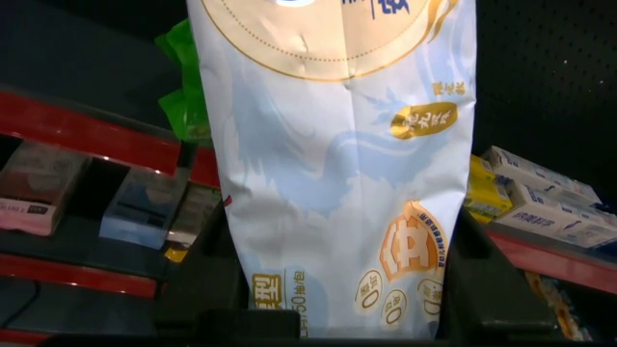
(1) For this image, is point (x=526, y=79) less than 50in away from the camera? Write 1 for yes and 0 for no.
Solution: 1
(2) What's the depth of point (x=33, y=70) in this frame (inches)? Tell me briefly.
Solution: Along the camera's viewing axis, point (x=33, y=70) is 12.1in out.
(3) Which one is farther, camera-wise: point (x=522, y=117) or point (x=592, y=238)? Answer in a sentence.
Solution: Ranking point (x=522, y=117) and point (x=592, y=238) by depth, the farther comes out as point (x=522, y=117).
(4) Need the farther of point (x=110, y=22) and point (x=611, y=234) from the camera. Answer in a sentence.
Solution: Between point (x=110, y=22) and point (x=611, y=234), the one lying at greater depth is point (x=611, y=234).
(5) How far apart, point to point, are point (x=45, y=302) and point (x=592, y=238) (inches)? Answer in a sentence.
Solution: The actual distance between point (x=45, y=302) and point (x=592, y=238) is close to 47.2in.
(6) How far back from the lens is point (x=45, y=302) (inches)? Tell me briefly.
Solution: The camera depth at point (x=45, y=302) is 33.3in.
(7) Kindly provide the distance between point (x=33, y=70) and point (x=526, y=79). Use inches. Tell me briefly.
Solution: The distance separating point (x=33, y=70) and point (x=526, y=79) is roughly 28.9in.
